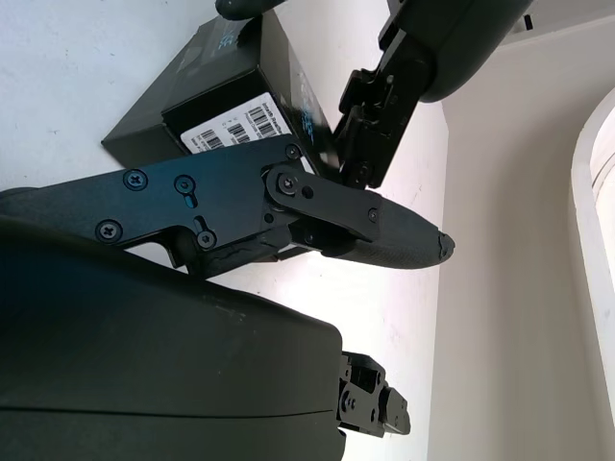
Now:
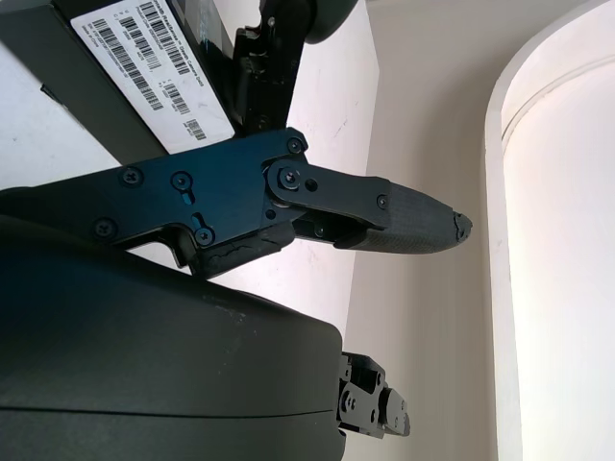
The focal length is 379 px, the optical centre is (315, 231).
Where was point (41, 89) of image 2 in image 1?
hidden
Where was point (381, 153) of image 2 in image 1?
[451, 212]
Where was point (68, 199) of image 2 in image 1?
on the gripper
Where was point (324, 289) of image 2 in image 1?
[406, 370]
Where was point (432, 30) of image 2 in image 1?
[498, 85]
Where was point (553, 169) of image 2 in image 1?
out of view
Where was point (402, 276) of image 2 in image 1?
[486, 347]
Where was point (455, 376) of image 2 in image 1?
out of view
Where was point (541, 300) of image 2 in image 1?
out of view
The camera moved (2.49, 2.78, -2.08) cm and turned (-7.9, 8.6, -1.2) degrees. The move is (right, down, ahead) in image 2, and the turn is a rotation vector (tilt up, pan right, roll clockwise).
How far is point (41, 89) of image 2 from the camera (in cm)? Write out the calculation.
In image 1: hidden, so can't triangulate
Estimated depth: about 17.0 cm
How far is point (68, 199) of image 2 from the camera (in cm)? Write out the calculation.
In image 1: it moves with the camera, so can't triangulate
Estimated depth: about 6.9 cm
